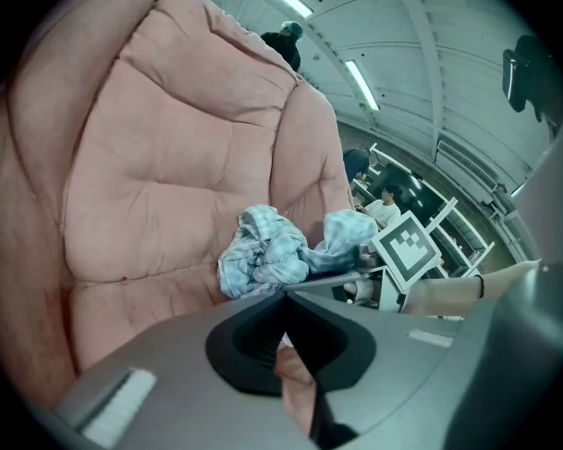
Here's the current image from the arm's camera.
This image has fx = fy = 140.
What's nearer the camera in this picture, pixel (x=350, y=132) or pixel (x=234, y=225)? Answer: pixel (x=234, y=225)
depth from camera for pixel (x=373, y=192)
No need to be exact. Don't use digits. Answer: ninety-seven inches
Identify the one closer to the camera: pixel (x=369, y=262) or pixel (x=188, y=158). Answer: pixel (x=369, y=262)
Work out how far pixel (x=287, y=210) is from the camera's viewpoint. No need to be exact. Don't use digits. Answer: thirteen inches
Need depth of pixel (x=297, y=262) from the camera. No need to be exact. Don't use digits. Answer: six inches
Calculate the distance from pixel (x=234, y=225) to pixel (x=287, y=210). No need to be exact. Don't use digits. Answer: five inches
